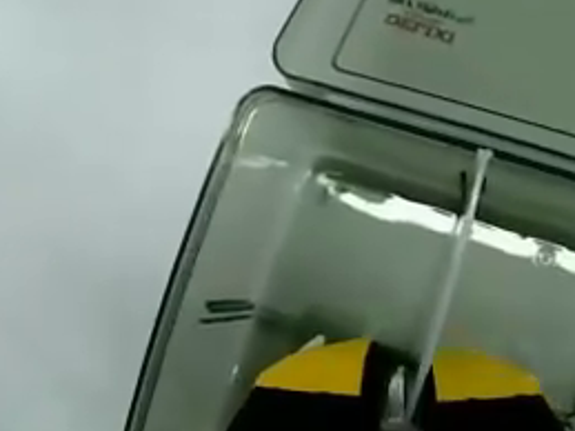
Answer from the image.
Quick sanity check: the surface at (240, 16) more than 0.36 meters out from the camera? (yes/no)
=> no
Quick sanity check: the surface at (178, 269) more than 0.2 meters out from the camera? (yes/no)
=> no
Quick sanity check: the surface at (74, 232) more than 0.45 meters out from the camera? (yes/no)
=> no
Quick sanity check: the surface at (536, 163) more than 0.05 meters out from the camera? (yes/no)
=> yes
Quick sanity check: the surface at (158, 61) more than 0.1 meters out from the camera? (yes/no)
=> yes
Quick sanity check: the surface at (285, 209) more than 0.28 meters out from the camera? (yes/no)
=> no
